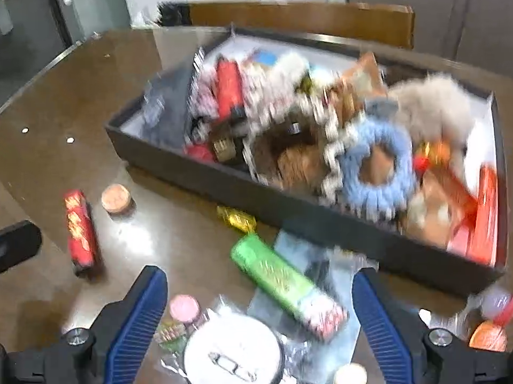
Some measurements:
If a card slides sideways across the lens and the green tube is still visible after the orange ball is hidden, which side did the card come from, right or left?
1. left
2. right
2
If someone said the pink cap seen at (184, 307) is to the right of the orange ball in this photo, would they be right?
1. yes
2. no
2
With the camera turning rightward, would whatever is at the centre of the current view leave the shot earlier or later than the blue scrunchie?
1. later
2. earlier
2
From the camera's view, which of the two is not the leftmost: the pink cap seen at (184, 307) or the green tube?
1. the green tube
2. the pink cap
1
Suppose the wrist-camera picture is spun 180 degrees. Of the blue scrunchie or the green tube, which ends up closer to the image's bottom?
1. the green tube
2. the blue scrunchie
2
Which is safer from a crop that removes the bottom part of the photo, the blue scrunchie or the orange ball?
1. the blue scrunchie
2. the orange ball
1
